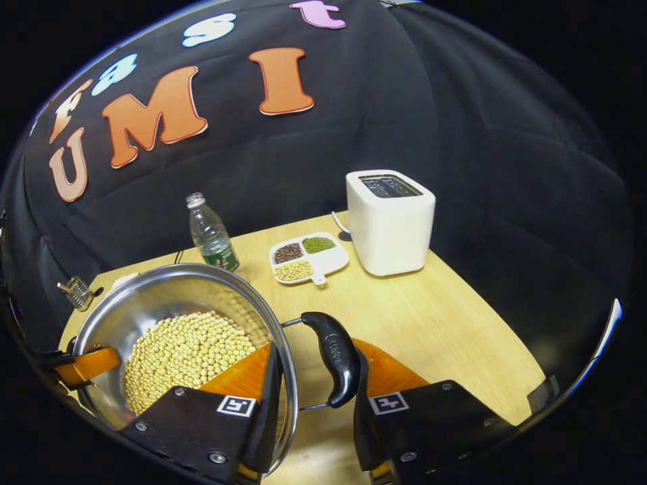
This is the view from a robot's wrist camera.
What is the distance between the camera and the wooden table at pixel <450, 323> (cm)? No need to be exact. 27
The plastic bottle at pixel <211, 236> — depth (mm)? 318
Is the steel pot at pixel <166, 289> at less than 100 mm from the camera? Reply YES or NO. NO
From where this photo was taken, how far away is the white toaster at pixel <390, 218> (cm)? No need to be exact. 31
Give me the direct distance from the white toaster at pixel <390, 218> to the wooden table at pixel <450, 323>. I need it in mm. 206
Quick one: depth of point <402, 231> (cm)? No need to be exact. 32
